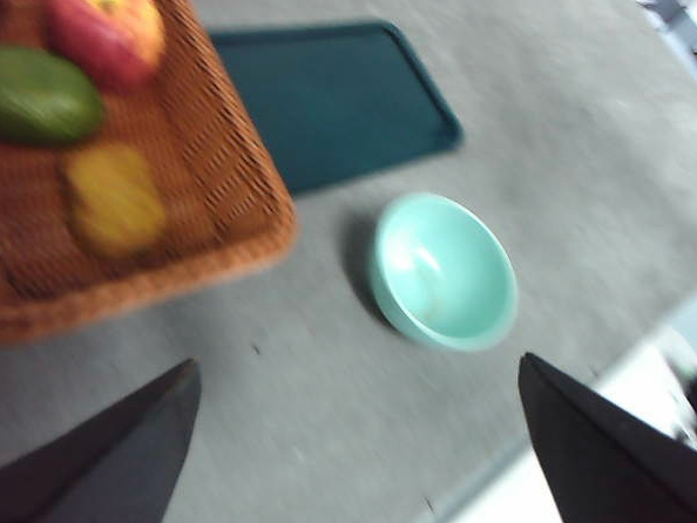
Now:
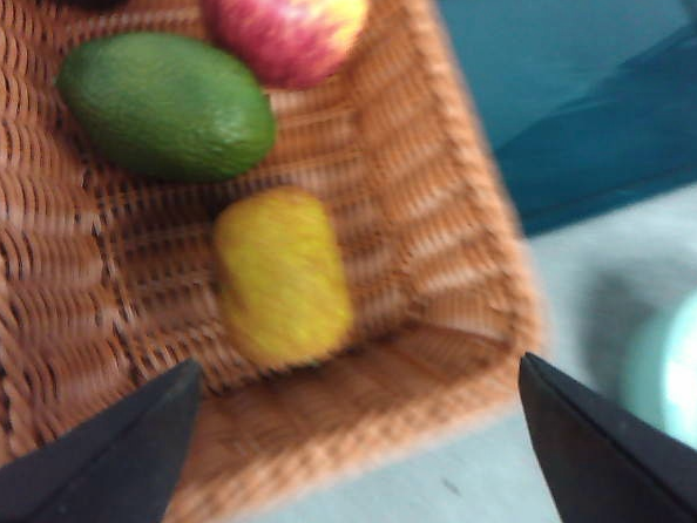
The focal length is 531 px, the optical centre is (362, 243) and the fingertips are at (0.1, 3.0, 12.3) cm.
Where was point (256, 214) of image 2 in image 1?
[95, 155]
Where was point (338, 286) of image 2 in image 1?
[156, 198]
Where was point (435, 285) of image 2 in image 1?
[232, 211]
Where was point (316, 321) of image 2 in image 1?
[142, 218]
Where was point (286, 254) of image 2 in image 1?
[118, 175]
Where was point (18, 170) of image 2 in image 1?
out of view
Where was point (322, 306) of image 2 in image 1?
[146, 209]
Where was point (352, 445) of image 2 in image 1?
[165, 276]
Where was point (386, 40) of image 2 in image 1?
[182, 59]
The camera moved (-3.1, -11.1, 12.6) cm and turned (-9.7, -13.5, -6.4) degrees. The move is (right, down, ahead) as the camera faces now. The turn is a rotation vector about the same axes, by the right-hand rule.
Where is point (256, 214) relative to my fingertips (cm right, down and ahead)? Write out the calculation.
In image 1: (95, 155)
Lens distortion: small
Corrected for the turn = (95, 155) rotated by (9.7, 13.5, 6.4) degrees = (245, 48)
Parallax in y = 48 - 214 = -166 px
Pixels from centre = 48 - 243 = -195 px
Depth = (focal length × move down - pixels from centre × move ahead) / parallax = (531 × (-11.1) - (-195) × 12.6) / (-166) = (-5894.1 - (-2457)) / (-166) = -3437.1 / (-166) = 20.7 cm
Right of the camera = (x - centre x) × depth / focal length = (256 - 362) × 20.7 / 531 = -4.1 cm
Down from the camera = (y - centre y) × depth / focal length = (214 - 243) × 20.7 / 531 = -1.1 cm
Offset = (right, down, depth) - fingertips = (-4.1, -1.1, 20.7) - (0.1, 3.0, 12.3) = (-4.2, -4.1, 8.4) cm
If I closed now, would that point be between the fingertips? no
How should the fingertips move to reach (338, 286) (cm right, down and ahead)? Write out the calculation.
In image 1: (156, 198)
Lens distortion: small
Corrected for the turn = (156, 198) rotated by (9.7, 13.5, 6.4) degrees = (297, 95)
Parallax in y = 95 - 286 = -191 px
Pixels from centre = 95 - 243 = -148 px
Depth = (focal length × move down - pixels from centre × move ahead) / parallax = (531 × (-11.1) - (-148) × 12.6) / (-191) = (-5894.1 - (-1864.8)) / (-191) = -4029.3 / (-191) = 21.1 cm
Right of the camera = (x - centre x) × depth / focal length = (338 - 362) × 21.1 / 531 = -1.0 cm
Down from the camera = (y - centre y) × depth / focal length = (286 - 243) × 21.1 / 531 = 1.7 cm
Offset = (right, down, depth) - fingertips = (-1.0, 1.7, 21.1) - (0.1, 3.0, 12.3) = (-1.1, -1.3, 8.8) cm
If I closed now, would that point be between the fingertips? no
